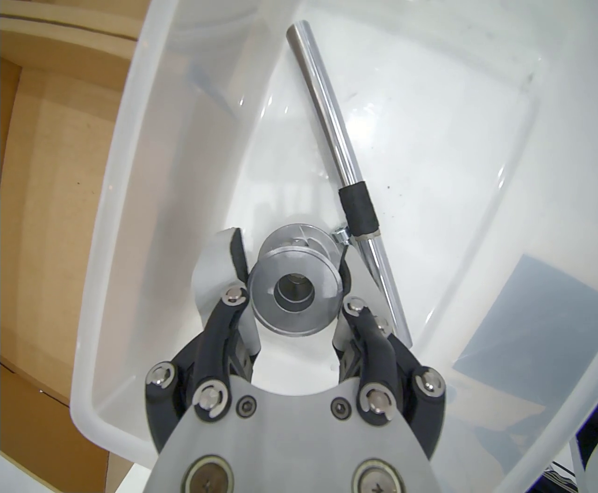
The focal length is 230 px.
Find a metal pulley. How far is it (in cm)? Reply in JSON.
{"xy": [293, 292], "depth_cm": 11.3}
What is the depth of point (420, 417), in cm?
6.0
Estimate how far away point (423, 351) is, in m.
0.173
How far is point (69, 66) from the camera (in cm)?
12.8
